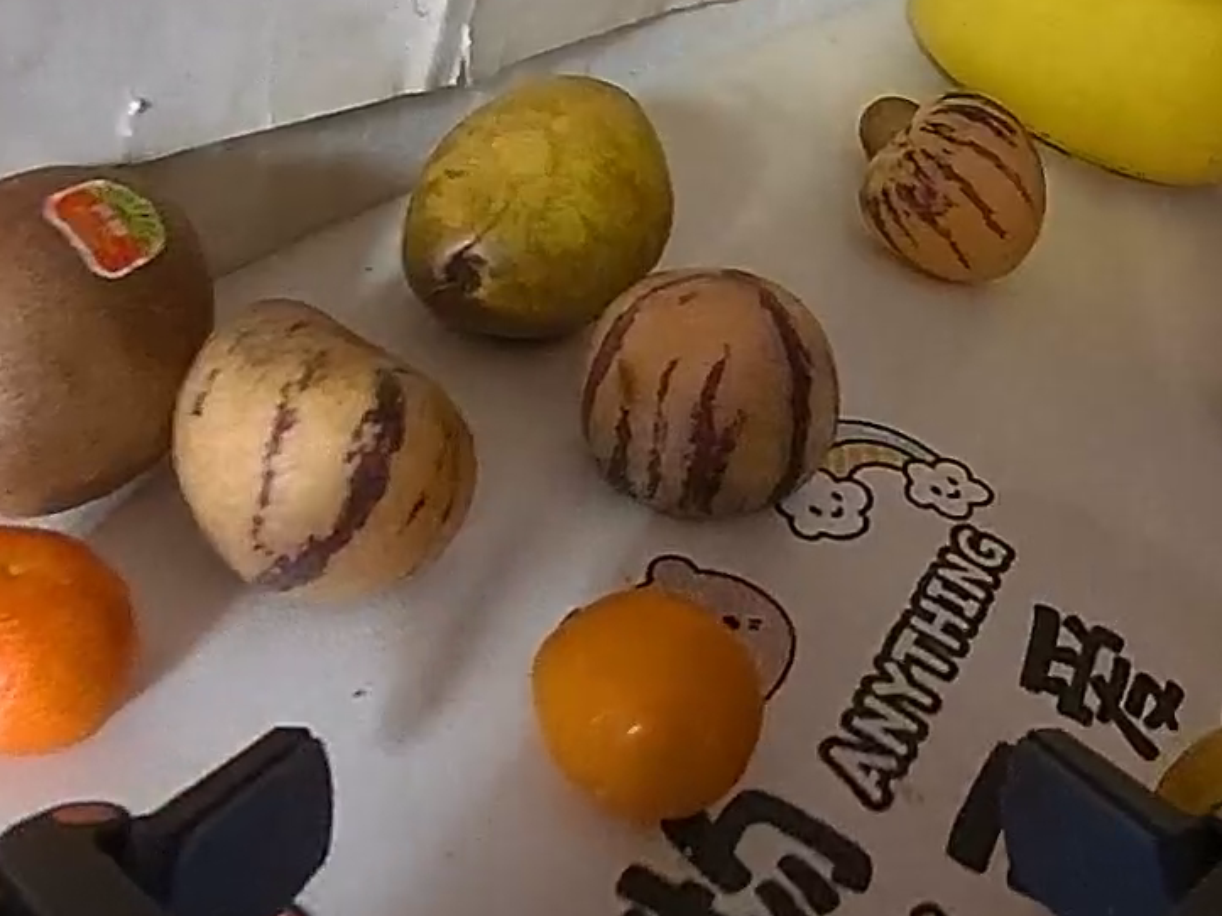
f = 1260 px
Imagine wiping the image blank with a sideways stroke beginning at the left border. Does the orange at pixel [22, 617] vanish ahead of the centre point?
Options: no | yes
yes
If the striped pepino melon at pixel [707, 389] and the brown kiwi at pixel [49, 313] traded places in a tray, with the brown kiwi moving to where the striped pepino melon is, which way in the image would the brown kiwi move, right or left?
Options: right | left
right
If the wrist camera rolled 180 degrees about its lens axis, on which side of the striped pepino melon would the orange at pixel [22, 617] appear, right or left?
Options: right | left
right
If the orange at pixel [22, 617] were perfectly sharp in this shot, would any blur on the striped pepino melon come from it being behind the focus or in front of the focus?
Options: in front of the focus | behind the focus
behind the focus
